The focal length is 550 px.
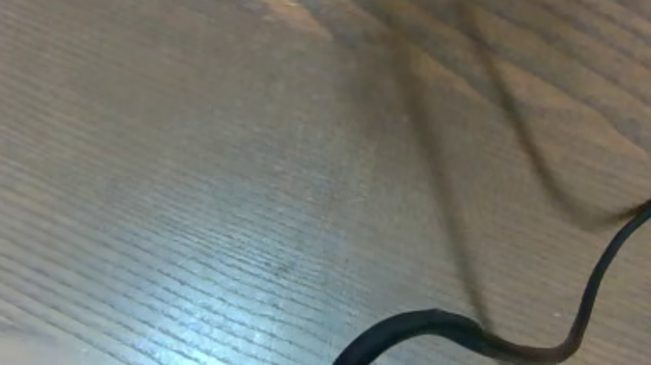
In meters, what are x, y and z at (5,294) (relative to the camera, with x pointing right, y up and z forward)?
(-0.155, -0.055, 0.262)

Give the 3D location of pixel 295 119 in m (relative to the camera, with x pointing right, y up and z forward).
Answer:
(-0.014, 0.029, 0.259)

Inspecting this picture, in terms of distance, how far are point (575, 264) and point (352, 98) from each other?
133 millimetres

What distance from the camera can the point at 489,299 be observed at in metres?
0.261

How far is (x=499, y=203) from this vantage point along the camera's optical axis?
260 mm

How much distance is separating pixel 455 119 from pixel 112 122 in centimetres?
16.1

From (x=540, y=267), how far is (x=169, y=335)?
181 mm

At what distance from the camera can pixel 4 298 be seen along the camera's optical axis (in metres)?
0.262

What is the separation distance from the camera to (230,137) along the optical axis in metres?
0.260

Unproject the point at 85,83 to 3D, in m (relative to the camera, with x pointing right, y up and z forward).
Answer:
(-0.113, 0.046, 0.259)

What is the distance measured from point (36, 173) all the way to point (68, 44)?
62 millimetres

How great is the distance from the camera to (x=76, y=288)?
26.2 centimetres

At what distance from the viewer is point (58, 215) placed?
261 mm

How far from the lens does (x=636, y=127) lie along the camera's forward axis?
0.849 feet

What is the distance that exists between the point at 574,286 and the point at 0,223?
27.7 cm

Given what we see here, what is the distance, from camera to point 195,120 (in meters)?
0.259

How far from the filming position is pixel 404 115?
0.850 ft

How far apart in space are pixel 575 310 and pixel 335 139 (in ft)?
0.465
